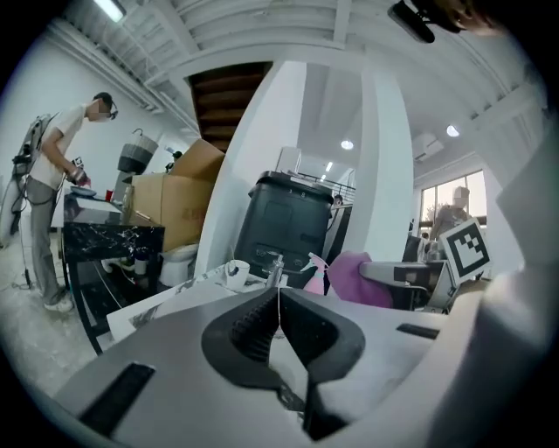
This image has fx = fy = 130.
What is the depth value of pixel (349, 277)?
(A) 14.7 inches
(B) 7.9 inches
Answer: B
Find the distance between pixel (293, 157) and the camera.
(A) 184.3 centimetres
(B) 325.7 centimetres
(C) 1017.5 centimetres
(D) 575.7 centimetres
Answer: A
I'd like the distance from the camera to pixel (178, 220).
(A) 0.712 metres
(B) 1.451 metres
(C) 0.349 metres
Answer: A
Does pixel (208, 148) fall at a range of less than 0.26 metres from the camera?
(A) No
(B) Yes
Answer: A
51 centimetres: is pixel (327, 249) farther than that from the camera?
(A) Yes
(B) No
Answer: A
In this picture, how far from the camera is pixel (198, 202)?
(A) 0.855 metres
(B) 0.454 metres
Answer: A
